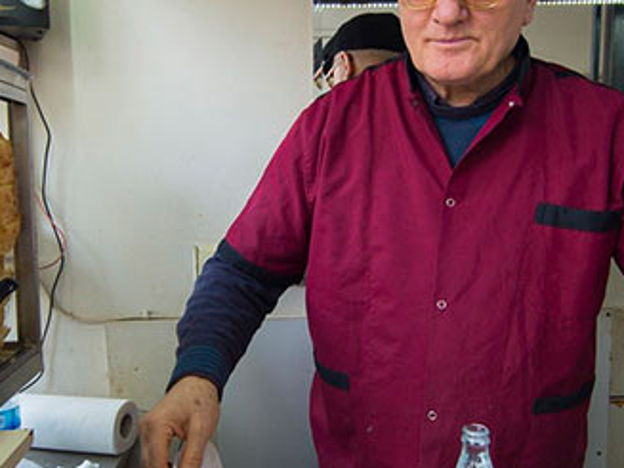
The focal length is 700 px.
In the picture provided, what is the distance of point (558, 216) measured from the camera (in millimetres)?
1489

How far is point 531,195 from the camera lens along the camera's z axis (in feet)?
4.91

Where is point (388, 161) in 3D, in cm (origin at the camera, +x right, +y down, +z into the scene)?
(17, -16, 157)

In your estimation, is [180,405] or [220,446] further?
[220,446]

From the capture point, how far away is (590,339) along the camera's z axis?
5.09 feet

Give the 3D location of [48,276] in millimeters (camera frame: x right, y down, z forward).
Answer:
(-830, 134, 2195)

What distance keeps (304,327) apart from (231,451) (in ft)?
1.53

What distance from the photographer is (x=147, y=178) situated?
2.22m

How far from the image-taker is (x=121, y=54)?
7.17 feet

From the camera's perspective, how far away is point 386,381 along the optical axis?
150 centimetres

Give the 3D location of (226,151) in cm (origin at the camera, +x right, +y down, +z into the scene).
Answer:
(-27, -26, 224)

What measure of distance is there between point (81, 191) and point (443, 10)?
129cm

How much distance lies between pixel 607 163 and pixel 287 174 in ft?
2.27

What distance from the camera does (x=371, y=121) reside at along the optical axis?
1.62 meters

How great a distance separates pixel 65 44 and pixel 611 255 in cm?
166

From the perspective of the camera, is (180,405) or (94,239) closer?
(180,405)

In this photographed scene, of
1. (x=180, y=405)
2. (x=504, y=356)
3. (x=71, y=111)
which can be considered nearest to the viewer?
(x=180, y=405)

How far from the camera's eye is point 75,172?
219 cm

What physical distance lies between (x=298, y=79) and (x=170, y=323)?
872 mm

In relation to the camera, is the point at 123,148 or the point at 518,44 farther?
the point at 123,148

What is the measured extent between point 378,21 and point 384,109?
65cm

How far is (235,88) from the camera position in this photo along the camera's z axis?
7.31 feet

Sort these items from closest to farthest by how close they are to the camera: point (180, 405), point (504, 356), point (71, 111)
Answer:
point (180, 405), point (504, 356), point (71, 111)
